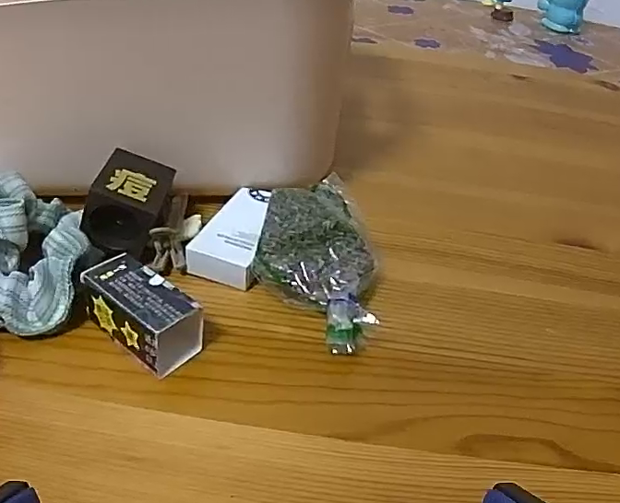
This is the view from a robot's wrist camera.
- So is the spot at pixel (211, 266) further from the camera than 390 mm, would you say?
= nope
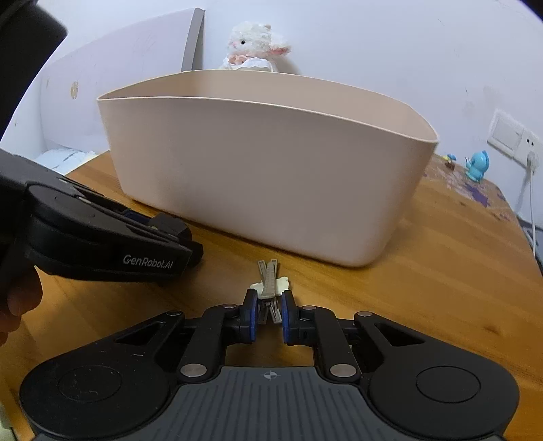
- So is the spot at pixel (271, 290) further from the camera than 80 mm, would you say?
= yep
